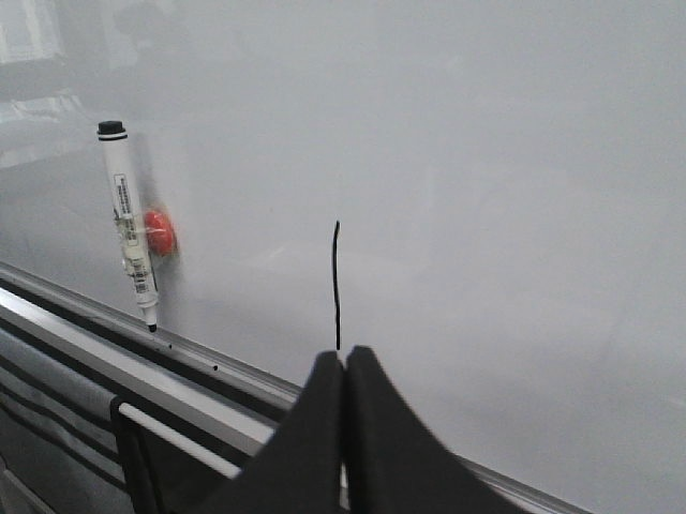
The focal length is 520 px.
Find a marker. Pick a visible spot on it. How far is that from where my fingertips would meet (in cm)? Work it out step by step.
Where the fingertips would meet: at (350, 388), depth ≈ 11.7 cm
Marker: at (130, 222), depth ≈ 31.6 cm
Ahead = object depth − fingertip depth = 31.6 − 11.7 = 19.9 cm
Right of the fingertips ≈ -13.1 cm
Down from the fingertips ≈ -4.6 cm
Total distance = √(ahead² + right² + down²) = √(19.9² + (-13.1)² + (-4.6)²) = 24.3 cm
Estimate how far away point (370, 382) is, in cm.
9.5
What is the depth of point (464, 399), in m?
0.244
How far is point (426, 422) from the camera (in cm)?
26.4
